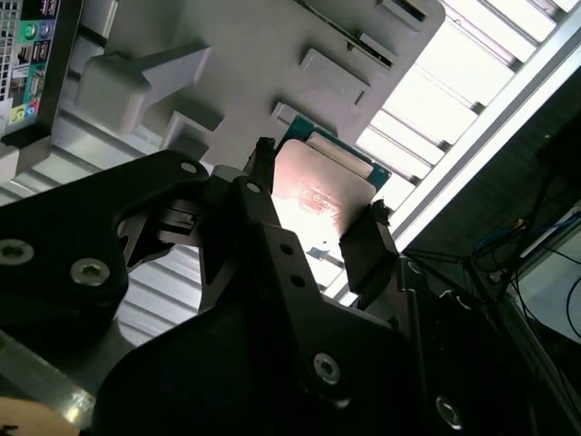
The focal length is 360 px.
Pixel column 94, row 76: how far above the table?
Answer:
15 cm.
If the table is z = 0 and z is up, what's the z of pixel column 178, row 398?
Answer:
28 cm.
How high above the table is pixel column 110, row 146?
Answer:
0 cm.
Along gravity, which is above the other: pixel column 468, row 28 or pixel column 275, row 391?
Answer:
Pixel column 275, row 391.
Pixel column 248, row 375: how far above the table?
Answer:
28 cm.
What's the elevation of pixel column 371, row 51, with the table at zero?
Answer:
3 cm.
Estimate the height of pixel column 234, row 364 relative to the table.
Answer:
27 cm.
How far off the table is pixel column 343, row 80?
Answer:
2 cm.
